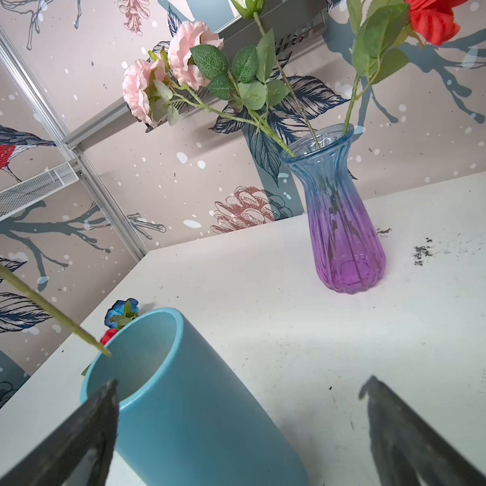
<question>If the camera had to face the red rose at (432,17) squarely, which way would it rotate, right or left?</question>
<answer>right</answer>
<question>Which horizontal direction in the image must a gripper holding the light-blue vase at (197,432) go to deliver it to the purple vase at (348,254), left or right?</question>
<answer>right</answer>
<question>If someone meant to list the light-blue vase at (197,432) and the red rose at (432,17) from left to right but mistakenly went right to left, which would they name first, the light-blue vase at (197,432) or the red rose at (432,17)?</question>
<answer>the red rose</answer>
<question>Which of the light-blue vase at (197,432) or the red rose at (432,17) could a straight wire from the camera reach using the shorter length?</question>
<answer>the light-blue vase</answer>
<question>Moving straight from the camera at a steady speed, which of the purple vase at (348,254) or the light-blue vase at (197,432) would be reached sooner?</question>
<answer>the light-blue vase</answer>
